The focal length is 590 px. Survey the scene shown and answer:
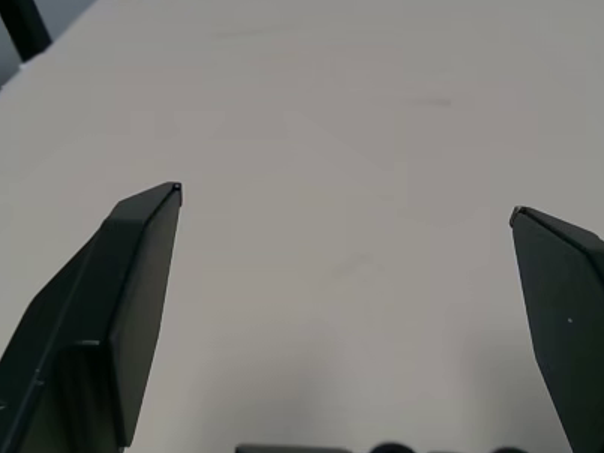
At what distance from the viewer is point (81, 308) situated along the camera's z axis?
84 millimetres

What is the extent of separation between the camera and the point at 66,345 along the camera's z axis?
0.08 meters

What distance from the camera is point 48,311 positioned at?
8.5 centimetres

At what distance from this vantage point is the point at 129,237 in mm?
98

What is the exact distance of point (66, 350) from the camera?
7.9cm
